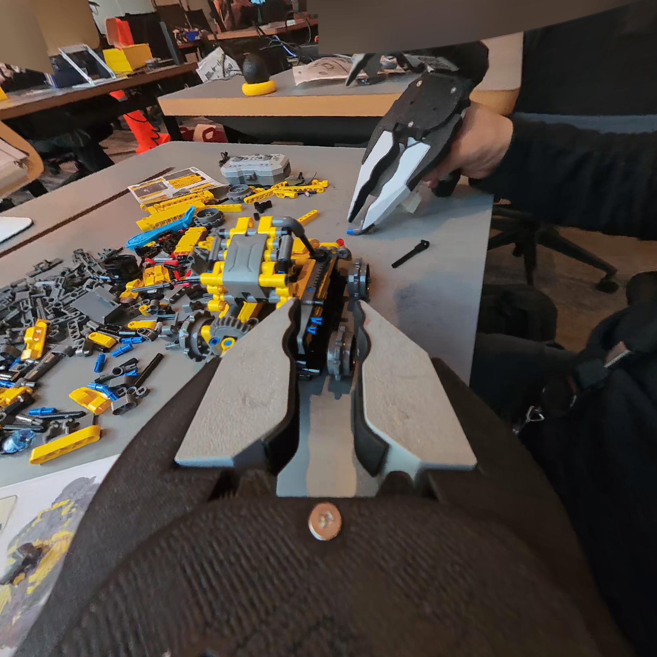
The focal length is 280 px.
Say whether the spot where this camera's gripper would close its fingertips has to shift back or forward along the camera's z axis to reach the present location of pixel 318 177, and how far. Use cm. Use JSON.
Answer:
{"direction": "forward", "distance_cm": 30.5}

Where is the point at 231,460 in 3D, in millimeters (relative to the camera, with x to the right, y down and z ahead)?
(-22, 30, 63)

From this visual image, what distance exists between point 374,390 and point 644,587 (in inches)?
7.04

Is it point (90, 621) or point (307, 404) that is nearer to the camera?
point (90, 621)

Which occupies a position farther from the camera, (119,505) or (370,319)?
(370,319)

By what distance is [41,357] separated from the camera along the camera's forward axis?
24.1cm

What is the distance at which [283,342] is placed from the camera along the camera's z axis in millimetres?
101

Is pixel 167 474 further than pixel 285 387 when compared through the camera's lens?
No

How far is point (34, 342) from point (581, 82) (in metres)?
1.174

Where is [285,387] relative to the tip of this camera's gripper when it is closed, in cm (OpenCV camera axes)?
(-1.2, 3.3, -7.0)

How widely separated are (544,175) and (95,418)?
477 mm

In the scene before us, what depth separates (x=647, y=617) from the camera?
0.411 ft

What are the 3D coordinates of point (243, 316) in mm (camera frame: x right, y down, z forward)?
(-51, -7, 165)

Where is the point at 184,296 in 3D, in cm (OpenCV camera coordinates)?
(-14.6, -3.3, 28.0)

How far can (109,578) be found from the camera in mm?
44

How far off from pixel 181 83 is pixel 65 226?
2.067 meters

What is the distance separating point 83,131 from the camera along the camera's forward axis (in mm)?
1630

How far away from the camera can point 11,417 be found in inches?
7.80

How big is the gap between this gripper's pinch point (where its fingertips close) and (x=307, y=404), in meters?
0.080

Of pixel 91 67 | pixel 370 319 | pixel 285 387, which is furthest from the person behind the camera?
pixel 91 67

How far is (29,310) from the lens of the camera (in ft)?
0.886

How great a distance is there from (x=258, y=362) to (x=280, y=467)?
3.3 centimetres

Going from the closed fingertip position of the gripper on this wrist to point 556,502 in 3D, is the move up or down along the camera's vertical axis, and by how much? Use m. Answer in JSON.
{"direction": "down", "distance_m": 0.051}

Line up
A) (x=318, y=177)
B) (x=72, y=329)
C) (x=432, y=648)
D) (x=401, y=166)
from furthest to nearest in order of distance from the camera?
(x=318, y=177) → (x=401, y=166) → (x=72, y=329) → (x=432, y=648)

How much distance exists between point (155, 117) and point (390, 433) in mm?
4307

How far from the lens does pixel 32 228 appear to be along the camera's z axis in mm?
422

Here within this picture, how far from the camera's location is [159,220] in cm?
36.5
